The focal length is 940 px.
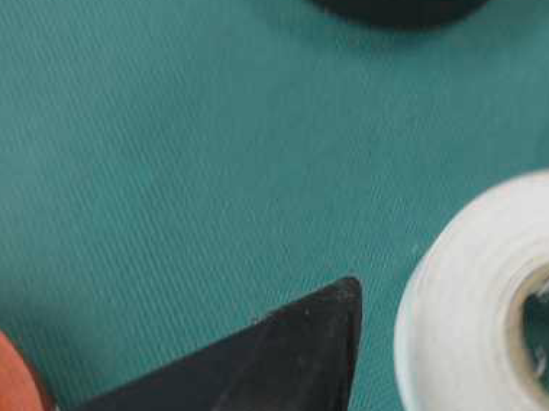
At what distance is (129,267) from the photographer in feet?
0.686

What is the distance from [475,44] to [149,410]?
6.48 inches

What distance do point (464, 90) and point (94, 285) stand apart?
0.099 metres

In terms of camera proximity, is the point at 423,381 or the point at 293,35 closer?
the point at 423,381

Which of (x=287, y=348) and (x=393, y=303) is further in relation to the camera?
(x=393, y=303)

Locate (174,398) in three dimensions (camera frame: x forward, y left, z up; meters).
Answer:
(0.095, 0.010, -0.019)

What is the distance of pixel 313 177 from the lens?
0.219 m

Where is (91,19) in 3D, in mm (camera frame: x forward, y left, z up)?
(230, 43, 44)

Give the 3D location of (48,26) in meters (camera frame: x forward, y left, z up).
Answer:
(0.229, 0.053, 0.042)

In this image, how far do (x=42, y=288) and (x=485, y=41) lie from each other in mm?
121

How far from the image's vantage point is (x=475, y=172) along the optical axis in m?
0.222

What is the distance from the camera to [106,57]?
8.93 inches

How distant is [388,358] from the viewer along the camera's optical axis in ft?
0.672

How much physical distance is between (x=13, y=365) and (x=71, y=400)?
0.79 inches

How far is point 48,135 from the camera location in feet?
0.718

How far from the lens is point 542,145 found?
225 millimetres

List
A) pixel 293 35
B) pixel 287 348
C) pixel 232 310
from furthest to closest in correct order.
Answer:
pixel 293 35, pixel 232 310, pixel 287 348

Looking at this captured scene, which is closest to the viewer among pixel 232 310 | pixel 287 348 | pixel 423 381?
pixel 287 348

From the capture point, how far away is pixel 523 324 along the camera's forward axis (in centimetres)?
20.9

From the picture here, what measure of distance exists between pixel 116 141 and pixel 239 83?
3.2cm

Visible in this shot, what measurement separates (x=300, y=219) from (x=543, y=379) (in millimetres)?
66

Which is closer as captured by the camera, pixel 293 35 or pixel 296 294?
pixel 296 294

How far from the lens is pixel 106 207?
214 mm
